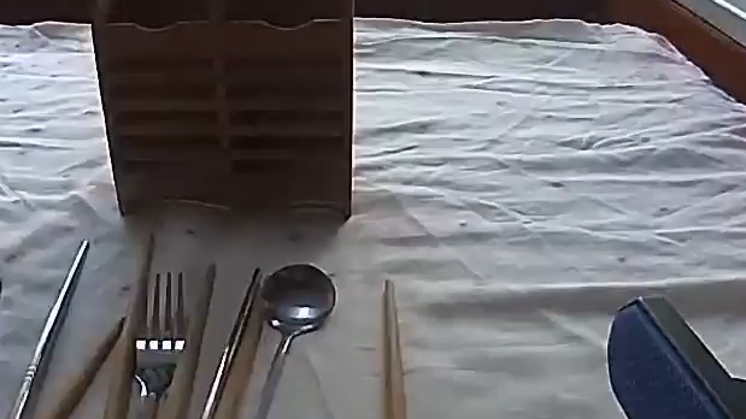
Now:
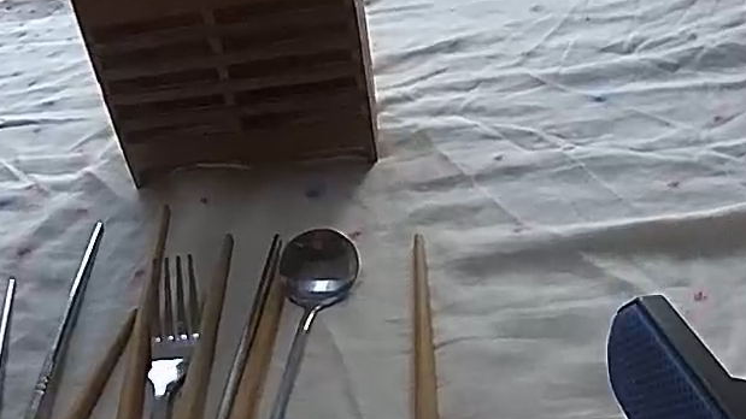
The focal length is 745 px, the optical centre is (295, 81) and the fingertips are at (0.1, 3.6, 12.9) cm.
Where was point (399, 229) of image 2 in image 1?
[371, 275]
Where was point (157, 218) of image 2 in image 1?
[142, 243]
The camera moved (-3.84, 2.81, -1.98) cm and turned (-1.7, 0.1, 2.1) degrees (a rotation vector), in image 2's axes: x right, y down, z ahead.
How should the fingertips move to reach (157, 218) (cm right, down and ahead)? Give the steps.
In image 1: (142, 243)
Lens distortion: too large to triangulate
Depth ≈ 38.3 cm
Right of the camera ≈ -7.3 cm
Down from the camera ≈ 7.2 cm
From the fingertips = (right, down, depth) - fingertips = (-7.3, 7.2, 38.3) - (0.1, 3.6, 12.9) = (-7.4, 3.6, 25.4) cm
Between the fingers? no
